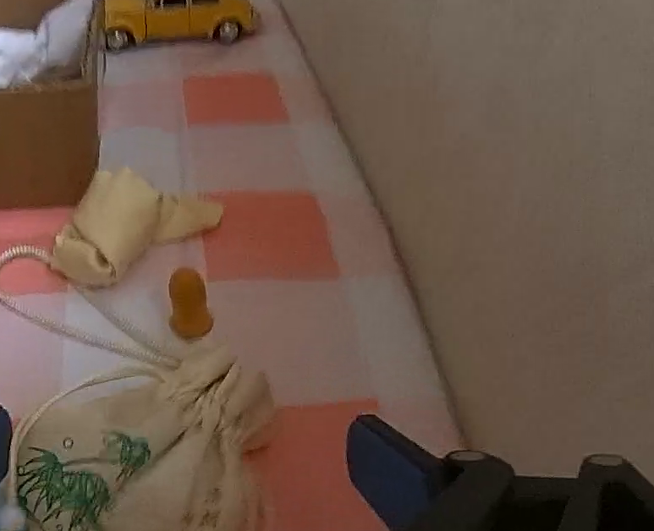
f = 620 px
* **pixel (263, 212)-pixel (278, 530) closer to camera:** pixel (278, 530)
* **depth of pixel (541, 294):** 18.3 cm
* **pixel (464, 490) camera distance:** 8.5 cm
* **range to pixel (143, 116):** 32.3 cm
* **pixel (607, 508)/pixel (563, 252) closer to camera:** pixel (607, 508)
